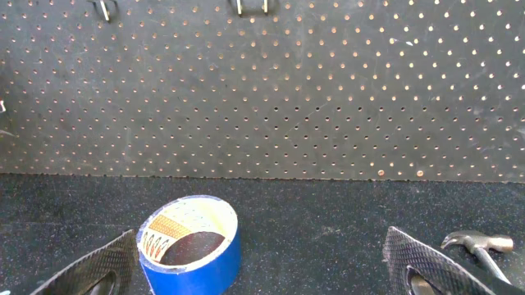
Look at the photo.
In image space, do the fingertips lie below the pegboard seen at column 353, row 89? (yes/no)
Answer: yes
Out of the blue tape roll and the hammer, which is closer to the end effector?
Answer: the blue tape roll
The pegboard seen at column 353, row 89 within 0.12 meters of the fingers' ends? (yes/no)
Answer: no
